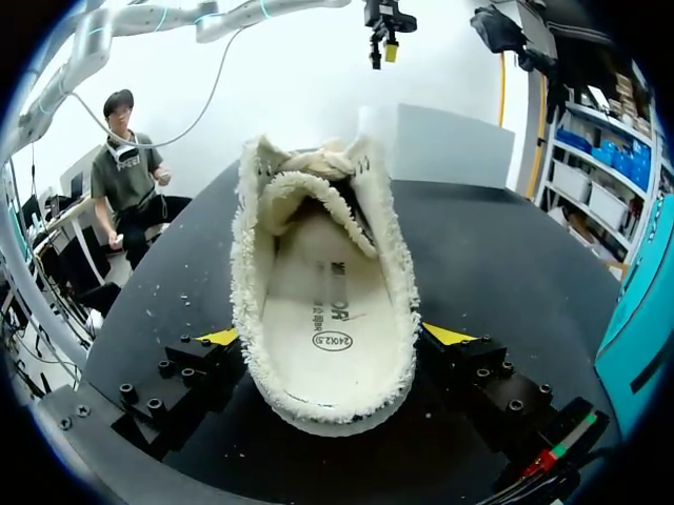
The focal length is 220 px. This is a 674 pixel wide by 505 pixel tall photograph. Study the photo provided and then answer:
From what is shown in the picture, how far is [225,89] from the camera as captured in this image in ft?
3.44

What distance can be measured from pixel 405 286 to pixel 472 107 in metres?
1.95

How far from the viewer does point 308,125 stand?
1.32 metres

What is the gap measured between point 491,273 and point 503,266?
25mm

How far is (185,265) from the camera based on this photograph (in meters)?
0.18

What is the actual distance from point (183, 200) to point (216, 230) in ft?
3.83

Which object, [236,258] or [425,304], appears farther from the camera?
[425,304]

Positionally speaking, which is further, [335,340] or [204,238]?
[204,238]

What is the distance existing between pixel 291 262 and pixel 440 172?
0.36m

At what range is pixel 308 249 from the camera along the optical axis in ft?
0.46

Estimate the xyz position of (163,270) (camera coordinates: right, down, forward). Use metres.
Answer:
(-0.172, 0.020, 0.169)

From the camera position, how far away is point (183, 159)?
4.102ft

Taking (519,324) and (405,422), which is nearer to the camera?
(405,422)

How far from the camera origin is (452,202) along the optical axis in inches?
11.90

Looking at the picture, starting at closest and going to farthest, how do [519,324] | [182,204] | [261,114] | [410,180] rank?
[519,324]
[410,180]
[182,204]
[261,114]

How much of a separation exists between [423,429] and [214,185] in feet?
1.58

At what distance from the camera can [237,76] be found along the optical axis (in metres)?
1.01

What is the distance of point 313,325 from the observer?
0.313 ft

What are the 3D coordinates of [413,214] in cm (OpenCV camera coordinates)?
(9.3, -4.5, 26.5)

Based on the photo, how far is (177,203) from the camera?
3.412ft

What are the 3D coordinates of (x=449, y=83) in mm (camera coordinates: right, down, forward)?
(832, -1259, 1171)

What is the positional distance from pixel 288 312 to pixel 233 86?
5.279ft

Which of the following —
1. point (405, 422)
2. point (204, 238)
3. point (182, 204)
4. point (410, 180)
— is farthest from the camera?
point (182, 204)
